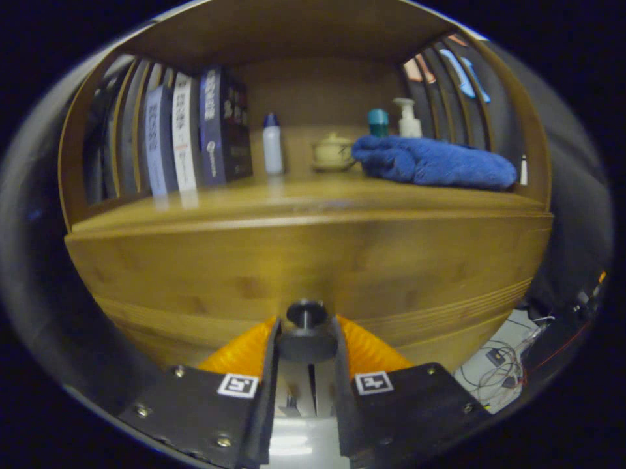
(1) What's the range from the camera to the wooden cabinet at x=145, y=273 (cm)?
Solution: 13 cm
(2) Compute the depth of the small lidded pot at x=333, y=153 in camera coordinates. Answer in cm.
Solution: 32 cm
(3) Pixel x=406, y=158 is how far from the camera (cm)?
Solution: 17 cm
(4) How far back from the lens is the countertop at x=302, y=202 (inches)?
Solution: 5 in
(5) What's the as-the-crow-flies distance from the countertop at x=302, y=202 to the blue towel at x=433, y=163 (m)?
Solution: 0.12 m
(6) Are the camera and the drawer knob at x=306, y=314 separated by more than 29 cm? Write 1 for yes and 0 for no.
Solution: 0
